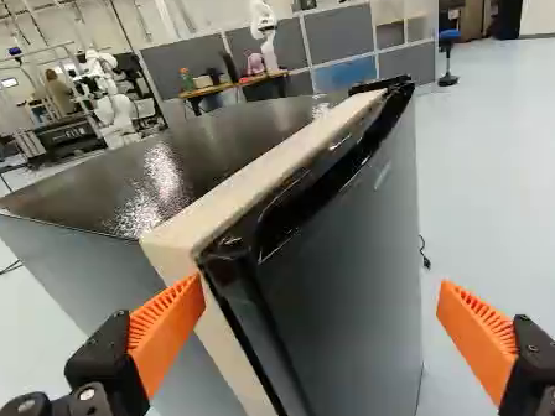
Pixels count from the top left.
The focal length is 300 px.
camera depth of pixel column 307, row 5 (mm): 3415
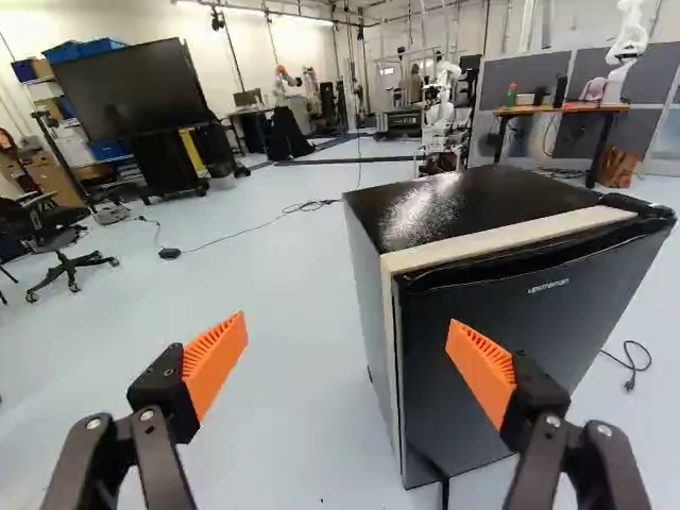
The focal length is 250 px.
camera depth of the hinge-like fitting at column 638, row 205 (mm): 406
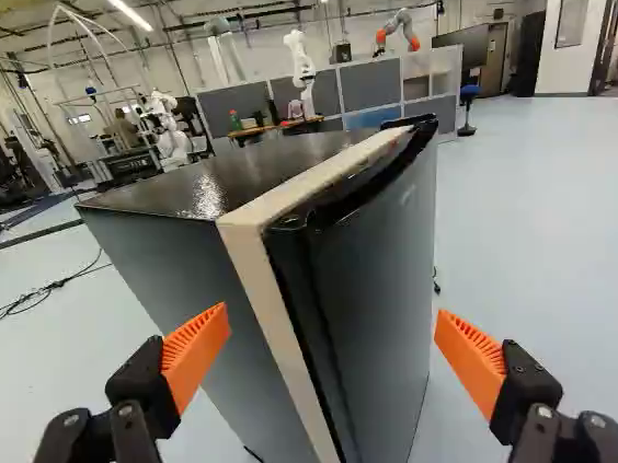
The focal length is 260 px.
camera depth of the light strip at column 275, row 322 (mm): 251
